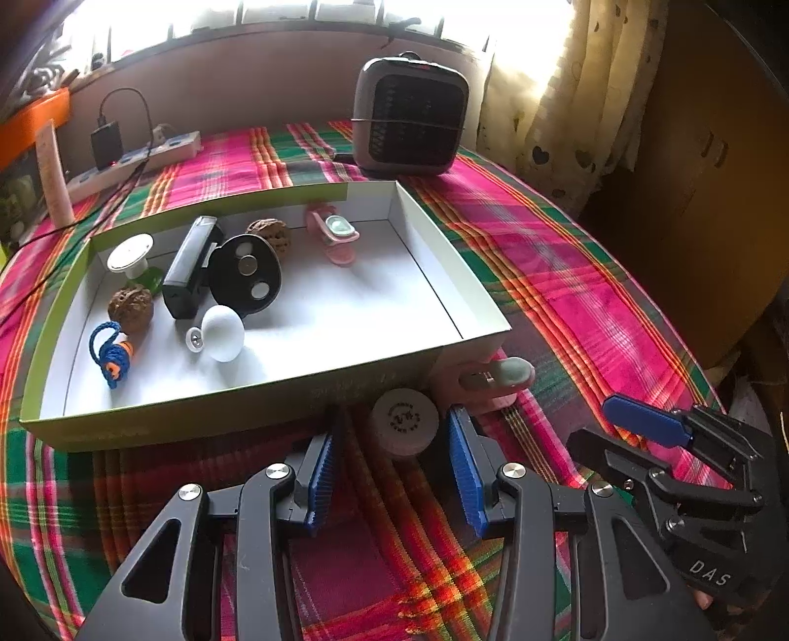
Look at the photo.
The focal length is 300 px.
- Rebuilding this photo as paper cutout layers, should the round pale puck located at 405,422 be placed in front of the grey fan heater located at 412,128?
- yes
- Would the part of the shallow box located at 246,400 be in the half of this photo touching the neighbouring image if the neighbour went on the right?
- no
- Rotate this picture by 180°. Which side is the grey fan heater located at 412,128 on relative to the black disc located at 244,279, right or left?
- left
- Sweeping your gaze from the left side of the picture, which of the grey fan heater located at 412,128 or the black disc located at 244,279 would you notice earlier?
- the black disc
